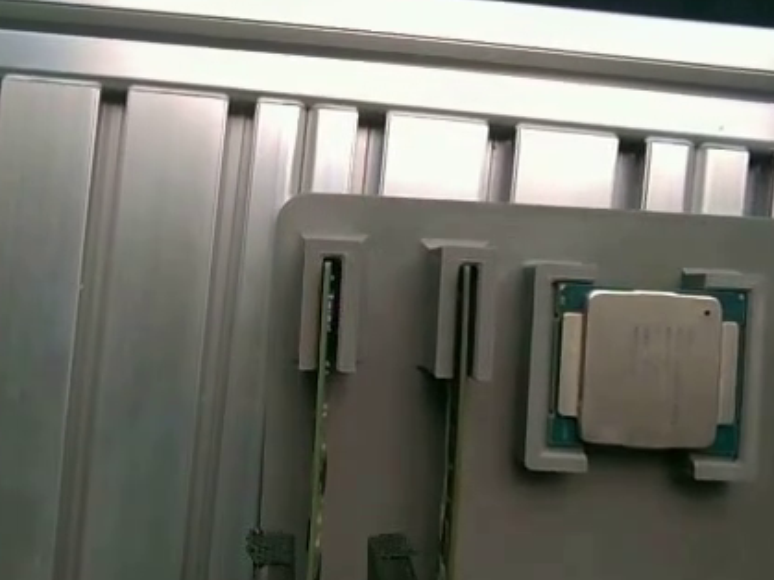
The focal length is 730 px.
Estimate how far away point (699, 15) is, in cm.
105.4
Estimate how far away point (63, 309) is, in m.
0.223
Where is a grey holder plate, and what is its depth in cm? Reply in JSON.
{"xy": [693, 564], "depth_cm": 21.1}
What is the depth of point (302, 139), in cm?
22.3
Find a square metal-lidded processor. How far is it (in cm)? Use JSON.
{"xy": [653, 342], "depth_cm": 19.8}
